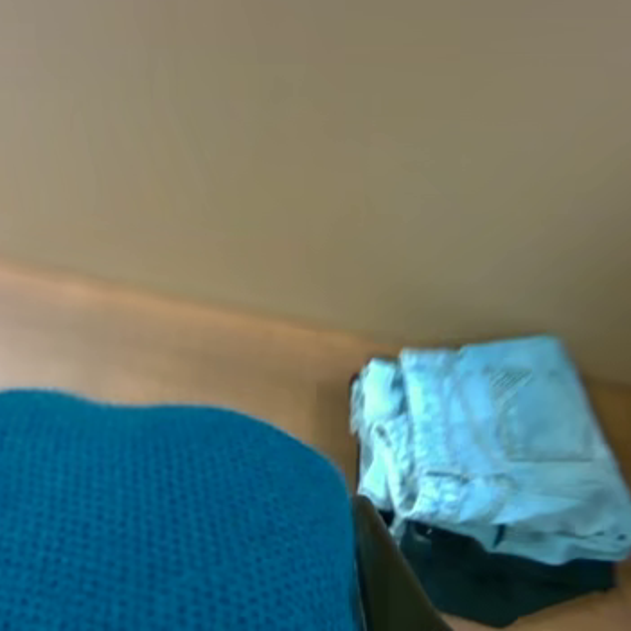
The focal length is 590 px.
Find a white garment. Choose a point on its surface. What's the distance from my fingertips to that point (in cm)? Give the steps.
Where the fingertips would meet: pixel (338, 520), depth ≈ 9.5 cm
White garment: pixel (486, 457), depth ≈ 58.9 cm
Ahead = object depth − fingertip depth = 58.9 − 9.5 = 49.4 cm
Right of the fingertips ≈ 14.9 cm
Down from the fingertips ≈ 11.8 cm
Total distance = √(ahead² + right² + down²) = √(49.4² + 14.9² + 11.8²) = 52.9 cm
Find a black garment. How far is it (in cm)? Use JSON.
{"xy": [491, 586], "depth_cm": 56.5}
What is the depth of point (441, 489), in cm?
53.2
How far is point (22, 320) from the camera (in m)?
0.74
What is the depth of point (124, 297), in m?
0.78
